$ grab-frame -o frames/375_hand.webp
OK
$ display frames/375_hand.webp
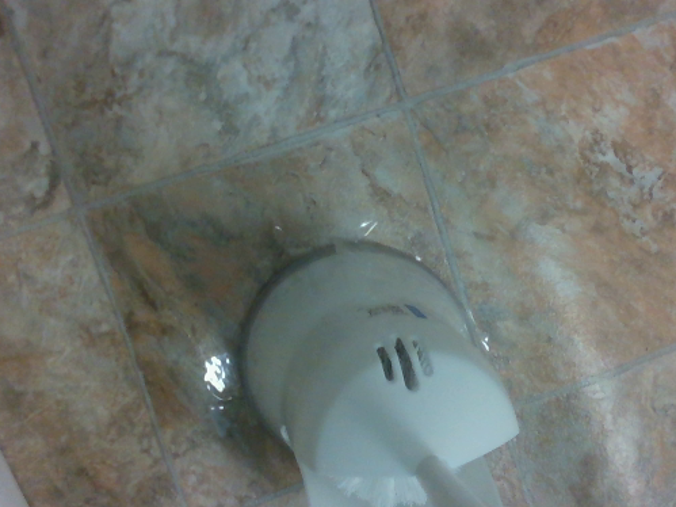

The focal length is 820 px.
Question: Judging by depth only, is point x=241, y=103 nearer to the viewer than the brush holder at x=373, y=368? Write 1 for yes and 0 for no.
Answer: 0

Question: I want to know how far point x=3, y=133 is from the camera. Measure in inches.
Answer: Around 18.3 in

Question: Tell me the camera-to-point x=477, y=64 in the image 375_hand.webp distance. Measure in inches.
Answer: Around 19.2 in

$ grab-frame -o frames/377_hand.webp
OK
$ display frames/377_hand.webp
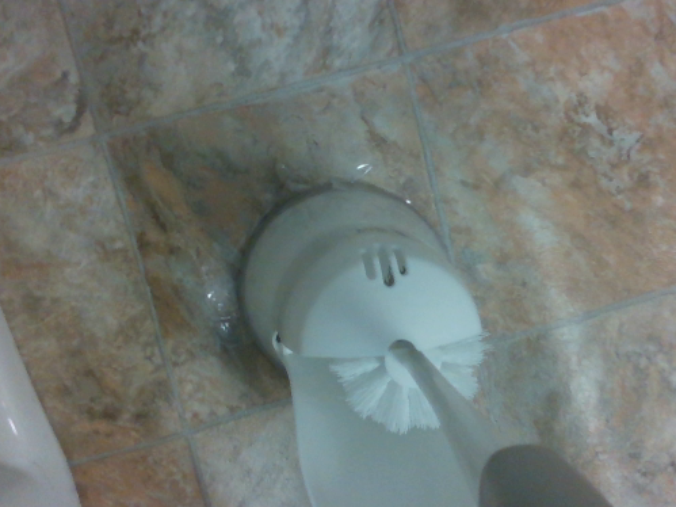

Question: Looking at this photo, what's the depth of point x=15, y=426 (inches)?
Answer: Around 20.6 in

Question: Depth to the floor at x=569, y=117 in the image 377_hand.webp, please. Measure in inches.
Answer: Around 21.4 in

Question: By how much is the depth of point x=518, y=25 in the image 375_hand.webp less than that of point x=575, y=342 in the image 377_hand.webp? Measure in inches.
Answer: 3.0 in

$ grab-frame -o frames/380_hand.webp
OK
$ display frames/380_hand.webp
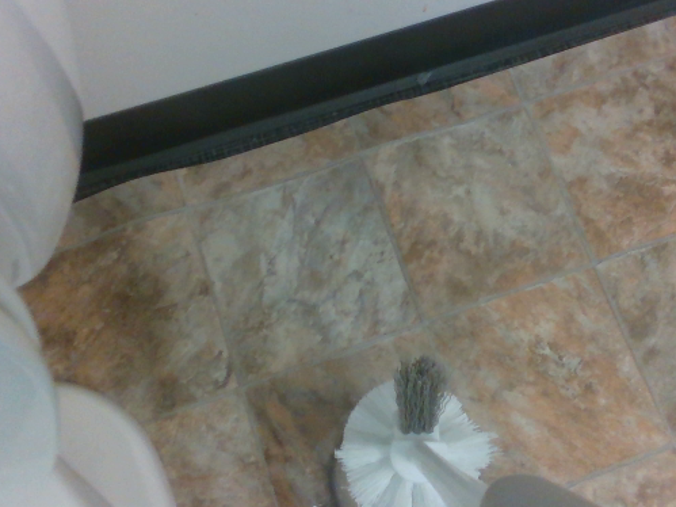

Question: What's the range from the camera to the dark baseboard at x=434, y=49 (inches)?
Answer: Around 35.4 in

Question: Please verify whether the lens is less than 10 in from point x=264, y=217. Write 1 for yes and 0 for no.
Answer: 0

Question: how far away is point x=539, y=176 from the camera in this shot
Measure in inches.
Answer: Around 36.2 in

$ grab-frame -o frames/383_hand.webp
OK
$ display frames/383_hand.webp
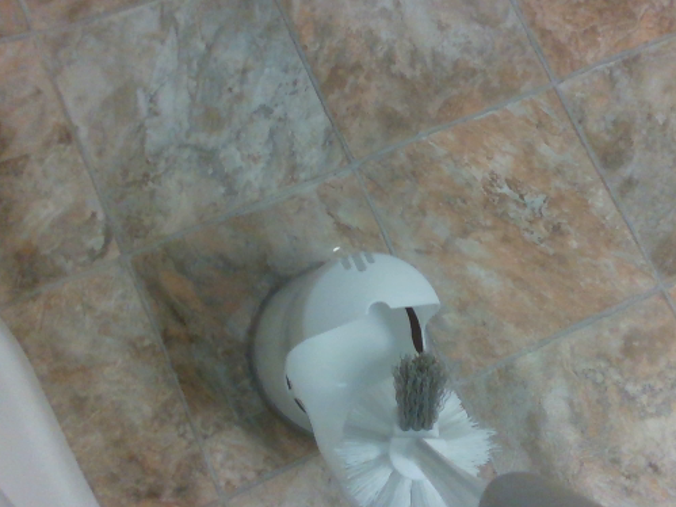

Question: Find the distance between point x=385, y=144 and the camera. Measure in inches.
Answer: Around 27.5 in

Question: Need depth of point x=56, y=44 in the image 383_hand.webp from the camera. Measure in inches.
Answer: Around 26.9 in

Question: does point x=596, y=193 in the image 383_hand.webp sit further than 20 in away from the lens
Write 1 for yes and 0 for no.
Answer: 1

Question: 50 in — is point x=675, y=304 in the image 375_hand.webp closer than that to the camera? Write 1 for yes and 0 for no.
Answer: 1

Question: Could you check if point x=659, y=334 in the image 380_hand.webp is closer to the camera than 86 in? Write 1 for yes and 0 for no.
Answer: 1

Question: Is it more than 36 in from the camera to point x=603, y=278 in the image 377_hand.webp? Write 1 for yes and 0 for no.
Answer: 0

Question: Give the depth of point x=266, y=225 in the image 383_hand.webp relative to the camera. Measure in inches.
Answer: Around 26.5 in

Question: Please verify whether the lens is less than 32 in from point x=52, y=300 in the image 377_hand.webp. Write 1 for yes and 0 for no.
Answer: 1

